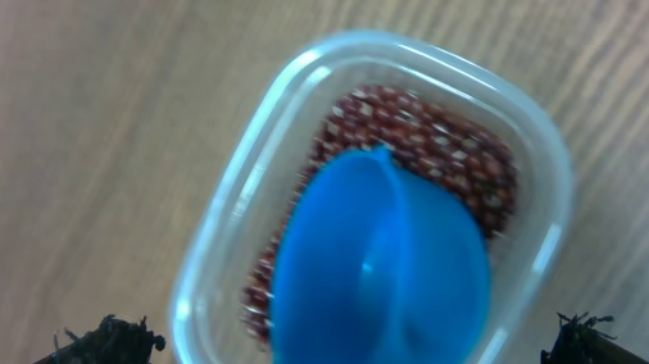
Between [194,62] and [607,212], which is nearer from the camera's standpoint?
[607,212]

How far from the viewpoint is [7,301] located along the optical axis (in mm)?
293

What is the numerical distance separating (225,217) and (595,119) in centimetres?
17.4

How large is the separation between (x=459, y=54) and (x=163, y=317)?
8.91 inches

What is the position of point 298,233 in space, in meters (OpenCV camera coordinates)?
(-0.011, 0.022, 0.175)

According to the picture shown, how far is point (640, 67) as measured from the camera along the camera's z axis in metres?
0.18

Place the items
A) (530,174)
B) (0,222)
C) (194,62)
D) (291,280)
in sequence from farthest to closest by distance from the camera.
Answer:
1. (0,222)
2. (194,62)
3. (291,280)
4. (530,174)

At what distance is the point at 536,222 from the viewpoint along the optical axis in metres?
0.14

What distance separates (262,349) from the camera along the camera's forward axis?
0.19 metres

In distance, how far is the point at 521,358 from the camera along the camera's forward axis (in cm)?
19.5

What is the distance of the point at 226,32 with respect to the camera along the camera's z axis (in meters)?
0.25

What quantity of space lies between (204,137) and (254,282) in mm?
98

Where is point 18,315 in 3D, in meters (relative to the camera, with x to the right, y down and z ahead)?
(-0.205, 0.090, 0.290)

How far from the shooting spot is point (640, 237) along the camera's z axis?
181 mm

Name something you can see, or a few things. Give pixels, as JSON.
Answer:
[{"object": "blue scoop", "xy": [382, 271]}]

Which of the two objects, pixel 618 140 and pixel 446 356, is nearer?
pixel 446 356

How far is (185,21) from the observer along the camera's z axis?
25.5 cm

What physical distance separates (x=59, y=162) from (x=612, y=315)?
13.03 inches
